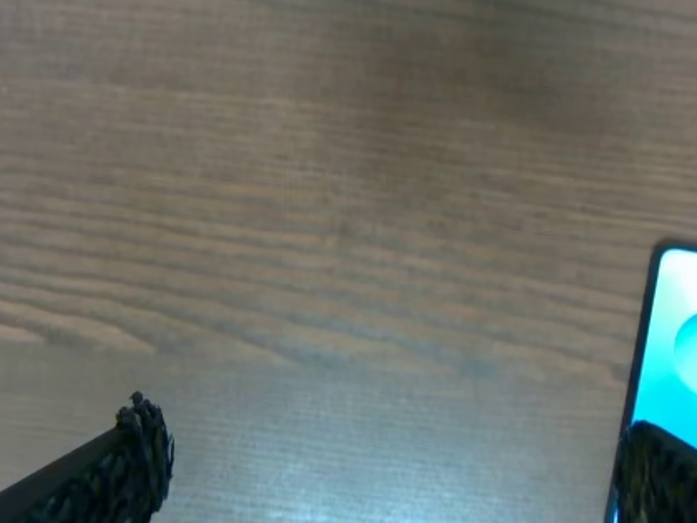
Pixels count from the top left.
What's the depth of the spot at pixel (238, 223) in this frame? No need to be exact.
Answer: 293 mm.
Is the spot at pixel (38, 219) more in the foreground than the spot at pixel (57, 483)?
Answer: No.
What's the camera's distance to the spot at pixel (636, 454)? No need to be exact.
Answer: 87 mm.
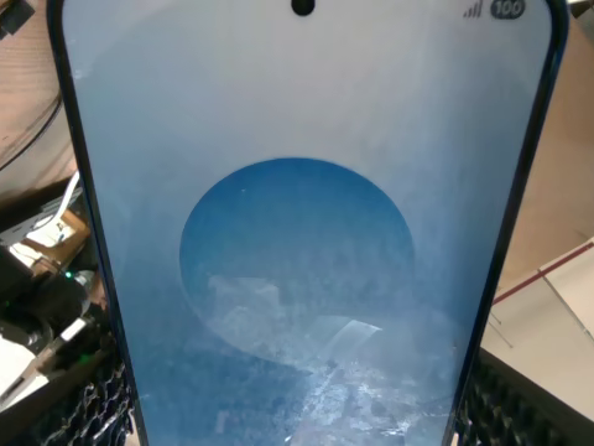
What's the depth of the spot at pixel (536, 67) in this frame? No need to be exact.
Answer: 62 mm.
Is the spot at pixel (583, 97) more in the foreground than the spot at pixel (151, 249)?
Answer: No.
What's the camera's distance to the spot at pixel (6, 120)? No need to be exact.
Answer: 355 mm.
